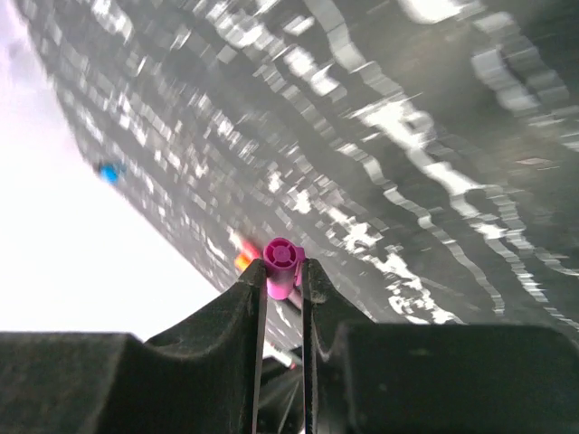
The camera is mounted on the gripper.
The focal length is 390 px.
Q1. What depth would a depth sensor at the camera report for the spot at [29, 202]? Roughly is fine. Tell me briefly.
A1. I'd estimate 81 cm.

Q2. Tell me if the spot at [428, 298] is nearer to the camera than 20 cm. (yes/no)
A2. no

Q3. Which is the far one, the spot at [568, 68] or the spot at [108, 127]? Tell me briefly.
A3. Farther: the spot at [108, 127]

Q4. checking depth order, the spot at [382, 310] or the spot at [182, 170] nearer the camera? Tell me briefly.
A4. That's the spot at [382, 310].

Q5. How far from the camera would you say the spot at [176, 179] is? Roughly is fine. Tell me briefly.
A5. It's about 49 cm away.

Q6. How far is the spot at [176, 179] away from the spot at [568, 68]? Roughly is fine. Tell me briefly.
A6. Estimated: 43 cm.

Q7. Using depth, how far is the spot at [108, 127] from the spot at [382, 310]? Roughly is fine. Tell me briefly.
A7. Just about 44 cm.

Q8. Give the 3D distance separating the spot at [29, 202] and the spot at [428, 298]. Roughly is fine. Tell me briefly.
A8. My estimate is 83 cm.

